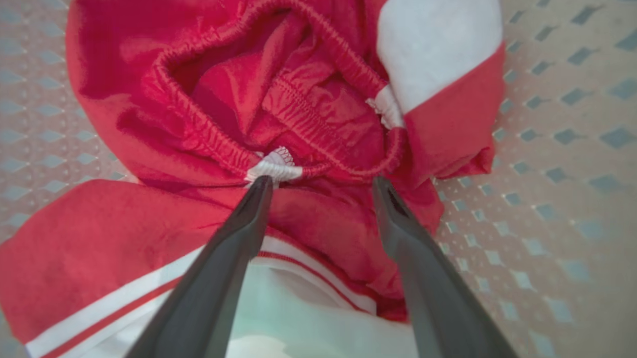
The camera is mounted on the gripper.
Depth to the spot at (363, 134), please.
It's 12.9 cm away.

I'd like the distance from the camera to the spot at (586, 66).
Maybe 8.2 cm.

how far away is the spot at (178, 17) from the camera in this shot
Close to 10.9 cm.

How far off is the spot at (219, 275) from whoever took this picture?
About 6.6 cm from the camera.

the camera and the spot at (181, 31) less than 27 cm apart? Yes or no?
yes

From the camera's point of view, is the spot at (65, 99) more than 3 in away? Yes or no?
yes

